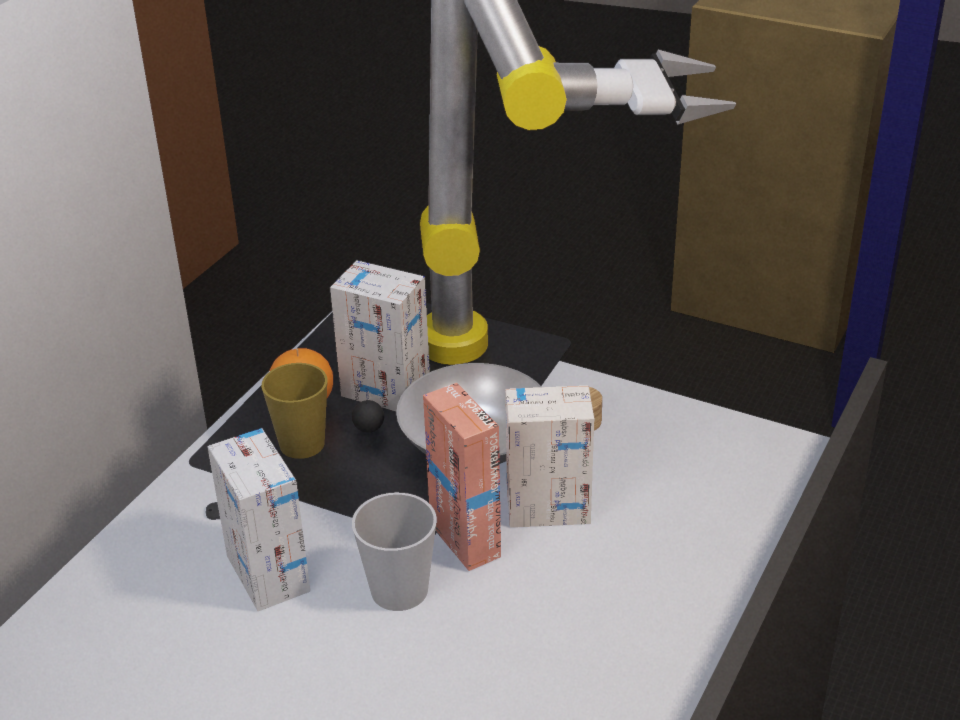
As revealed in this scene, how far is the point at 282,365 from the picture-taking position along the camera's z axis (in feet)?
5.536

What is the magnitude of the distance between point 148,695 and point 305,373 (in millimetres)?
445

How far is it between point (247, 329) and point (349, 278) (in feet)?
5.274

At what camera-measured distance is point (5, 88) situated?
1.706 m

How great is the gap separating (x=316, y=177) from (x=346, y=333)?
2189 mm

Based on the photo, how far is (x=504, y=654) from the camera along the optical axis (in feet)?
4.724

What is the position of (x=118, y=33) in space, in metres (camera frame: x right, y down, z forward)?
(-0.476, -0.430, 1.861)

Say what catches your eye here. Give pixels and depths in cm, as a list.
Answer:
- cup [298, 416]: 164.6 cm

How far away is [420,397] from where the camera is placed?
1.730 m

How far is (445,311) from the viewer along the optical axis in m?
1.810

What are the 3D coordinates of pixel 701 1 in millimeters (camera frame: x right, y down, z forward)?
(448, -726, 2860)

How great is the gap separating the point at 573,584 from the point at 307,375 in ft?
1.374

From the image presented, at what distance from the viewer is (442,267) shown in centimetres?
175.4

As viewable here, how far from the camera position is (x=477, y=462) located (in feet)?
4.765

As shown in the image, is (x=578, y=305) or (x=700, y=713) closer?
(x=700, y=713)

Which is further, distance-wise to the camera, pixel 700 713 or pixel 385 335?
pixel 385 335

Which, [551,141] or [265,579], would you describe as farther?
[551,141]

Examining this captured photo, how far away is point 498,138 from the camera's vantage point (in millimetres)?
4005
